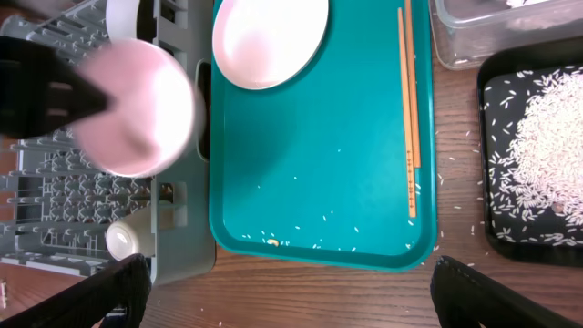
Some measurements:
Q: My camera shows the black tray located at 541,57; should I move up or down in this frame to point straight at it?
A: Go up.
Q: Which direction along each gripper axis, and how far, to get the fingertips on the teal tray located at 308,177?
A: Shift 0.023 m to the right, 0.105 m down and 0.269 m forward.
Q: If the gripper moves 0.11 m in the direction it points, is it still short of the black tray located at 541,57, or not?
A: Yes
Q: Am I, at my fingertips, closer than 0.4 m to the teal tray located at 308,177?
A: Yes
